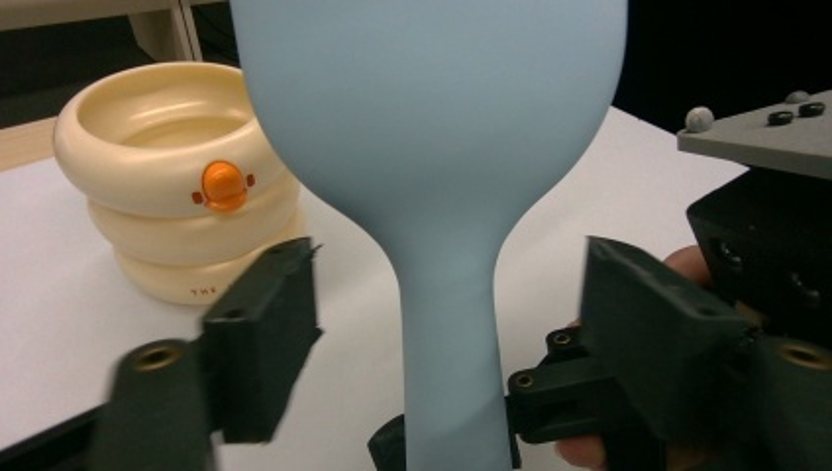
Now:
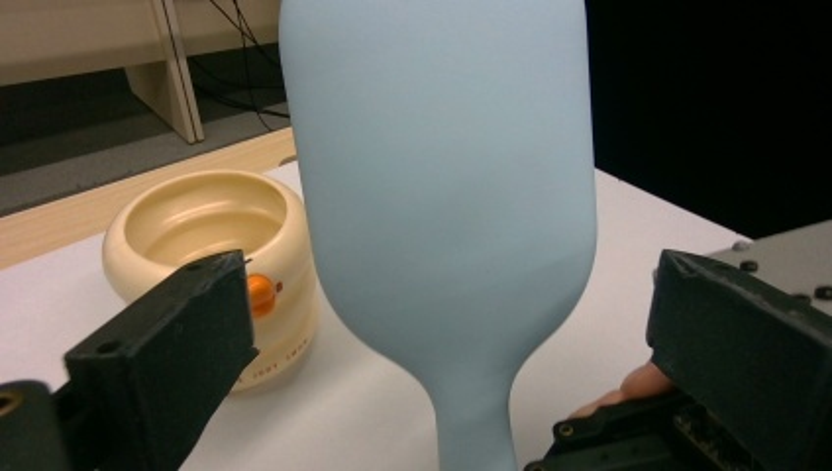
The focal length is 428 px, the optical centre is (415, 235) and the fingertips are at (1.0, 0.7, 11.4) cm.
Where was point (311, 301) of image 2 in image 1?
[296, 205]
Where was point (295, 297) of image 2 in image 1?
[277, 199]
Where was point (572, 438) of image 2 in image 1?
[567, 347]
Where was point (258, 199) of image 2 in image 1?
[237, 101]
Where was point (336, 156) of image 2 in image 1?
out of view
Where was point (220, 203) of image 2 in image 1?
[196, 103]
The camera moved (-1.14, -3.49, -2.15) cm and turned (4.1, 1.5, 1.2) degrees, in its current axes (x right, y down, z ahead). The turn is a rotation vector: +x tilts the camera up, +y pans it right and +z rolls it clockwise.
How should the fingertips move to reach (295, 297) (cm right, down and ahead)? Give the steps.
In image 1: (277, 199)
Lens distortion: small
With the camera's turn undone = (277, 199) rotated by (-4.1, -1.5, -1.2) degrees = (265, 233)
Disparity in y = 233 - 297 = -64 px
Pixels from centre = 233 - 235 = -2 px
Depth = (focal length * move down - pixels from centre * move ahead) / disparity = (428 * (-3.49) - (-2) * (-2.15)) / (-64) = (-1493.72 - 4.3) / (-64) = -1498.02 / (-64) = 23.4 cm
Right of the camera = (x - centre x) * depth / focal length = (295 - 415) * 23.4 / 428 = -6.6 cm
Down from the camera = (y - centre y) * depth / focal length = (297 - 235) * 23.4 / 428 = 3.4 cm
Offset = (right, down, depth) - fingertips = (-6.6, 3.4, 23.4) - (1.0, 0.7, 11.4) = (-7.6, 2.7, 12.0) cm
Between the fingers? no
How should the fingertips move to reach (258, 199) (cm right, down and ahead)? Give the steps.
In image 1: (237, 101)
Lens distortion: small
With the camera's turn undone = (237, 101) rotated by (-4.1, -1.5, -1.2) degrees = (225, 136)
Disparity in y = 136 - 199 = -63 px
Pixels from centre = 136 - 235 = -99 px
Depth = (focal length * move down - pixels from centre * move ahead) / disparity = (428 * (-3.49) - (-99) * (-2.15)) / (-63) = (-1493.72 - 212.85) / (-63) = -1706.57 / (-63) = 27.1 cm
Right of the camera = (x - centre x) * depth / focal length = (258 - 415) * 27.1 / 428 = -9.9 cm
Down from the camera = (y - centre y) * depth / focal length = (199 - 235) * 27.1 / 428 = -2.3 cm
Offset = (right, down, depth) - fingertips = (-9.9, -2.3, 27.1) - (1.0, 0.7, 11.4) = (-10.9, -3.0, 15.7) cm
Between the fingers? no
